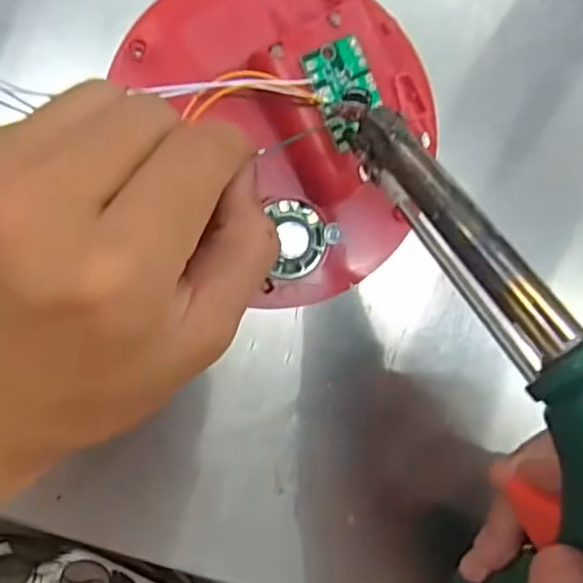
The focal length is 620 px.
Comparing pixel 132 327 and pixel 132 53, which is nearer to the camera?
pixel 132 327

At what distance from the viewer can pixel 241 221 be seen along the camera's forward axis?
18.1cm

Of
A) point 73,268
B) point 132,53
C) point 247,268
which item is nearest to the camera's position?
point 73,268

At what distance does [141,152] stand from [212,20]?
8.8cm

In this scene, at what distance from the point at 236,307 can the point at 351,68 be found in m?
0.093

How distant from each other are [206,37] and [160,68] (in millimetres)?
20

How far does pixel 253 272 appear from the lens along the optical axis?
0.184 metres

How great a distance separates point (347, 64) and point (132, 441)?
441 millimetres

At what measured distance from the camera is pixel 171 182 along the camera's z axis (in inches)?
5.91

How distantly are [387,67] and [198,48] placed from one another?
6.7 centimetres

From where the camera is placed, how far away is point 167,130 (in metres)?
0.160

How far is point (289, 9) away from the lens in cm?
22.3

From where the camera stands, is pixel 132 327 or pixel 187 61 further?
pixel 187 61

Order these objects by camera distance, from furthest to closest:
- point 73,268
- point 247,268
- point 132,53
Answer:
point 132,53 > point 247,268 > point 73,268

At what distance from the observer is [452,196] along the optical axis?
0.170 meters

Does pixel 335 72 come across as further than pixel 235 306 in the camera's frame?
Yes

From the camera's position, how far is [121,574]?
299 millimetres

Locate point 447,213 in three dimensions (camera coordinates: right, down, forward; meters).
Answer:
(0.041, -0.021, 0.170)

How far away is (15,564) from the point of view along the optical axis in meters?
0.280

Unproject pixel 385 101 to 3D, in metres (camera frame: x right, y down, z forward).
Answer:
(0.032, -0.066, 0.217)

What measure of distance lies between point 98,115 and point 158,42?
0.066m

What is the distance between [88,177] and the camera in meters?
0.148

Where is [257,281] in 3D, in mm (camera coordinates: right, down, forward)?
(-10, -3, 187)
